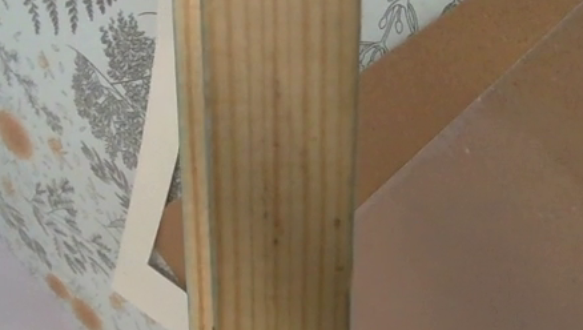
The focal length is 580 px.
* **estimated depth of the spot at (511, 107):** 217 millimeters
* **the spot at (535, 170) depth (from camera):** 222 millimeters
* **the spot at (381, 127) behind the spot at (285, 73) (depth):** 185 millimeters
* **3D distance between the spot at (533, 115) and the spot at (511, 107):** 8 millimeters
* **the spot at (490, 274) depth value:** 250 millimeters
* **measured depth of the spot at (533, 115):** 214 millimeters
